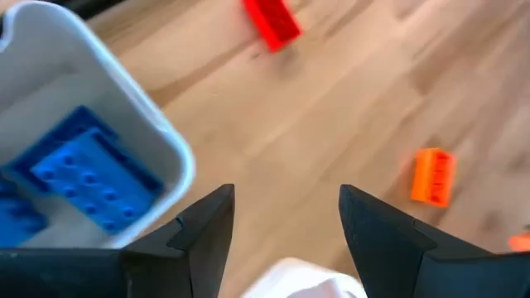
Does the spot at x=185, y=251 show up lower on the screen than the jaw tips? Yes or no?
Yes

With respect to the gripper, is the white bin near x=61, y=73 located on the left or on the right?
Left

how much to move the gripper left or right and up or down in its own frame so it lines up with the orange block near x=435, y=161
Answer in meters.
0.191 m right, 0.064 m down

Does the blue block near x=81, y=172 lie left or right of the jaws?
Left

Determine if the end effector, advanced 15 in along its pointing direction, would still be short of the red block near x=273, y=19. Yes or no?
No

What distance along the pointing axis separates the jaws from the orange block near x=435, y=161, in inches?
7.9 in

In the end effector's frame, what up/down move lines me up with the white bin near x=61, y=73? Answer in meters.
0.042 m up

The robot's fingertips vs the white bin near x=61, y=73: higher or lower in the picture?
Lower

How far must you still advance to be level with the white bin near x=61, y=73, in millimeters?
124 mm

